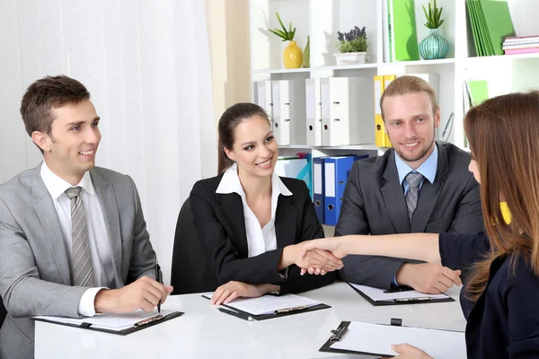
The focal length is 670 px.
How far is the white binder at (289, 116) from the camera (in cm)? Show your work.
Edge pixels: (287, 80), (289, 145)
Real span across the view ≈ 39.3 cm
Apparent span = sqrt((289 - 287)^2 + (145 - 80)^2) = 65 px
Depth = focal length * real span / apparent span = 670 * 39.3 / 65 = 405.1 cm
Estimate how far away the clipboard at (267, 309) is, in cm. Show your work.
Edge pixels: (217, 308), (330, 306)
Real span across the view ≈ 32.5 cm
Apparent span = sqrt((330 - 217)^2 + (308 - 306)^2) = 113 px
Depth = focal length * real span / apparent span = 670 * 32.5 / 113 = 192.7 cm
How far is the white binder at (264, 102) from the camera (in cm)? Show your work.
Edge pixels: (271, 80), (272, 124)
Real span across the view ≈ 26.7 cm
Apparent span = sqrt((272 - 271)^2 + (124 - 80)^2) = 44 px
Depth = focal length * real span / apparent span = 670 * 26.7 / 44 = 406.6 cm
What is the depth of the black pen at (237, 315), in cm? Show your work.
Edge pixels: (217, 308), (253, 319)
Real span across the view ≈ 11.0 cm
Apparent span = sqrt((253 - 217)^2 + (319 - 308)^2) = 38 px
Depth = focal length * real span / apparent span = 670 * 11.0 / 38 = 193.9 cm
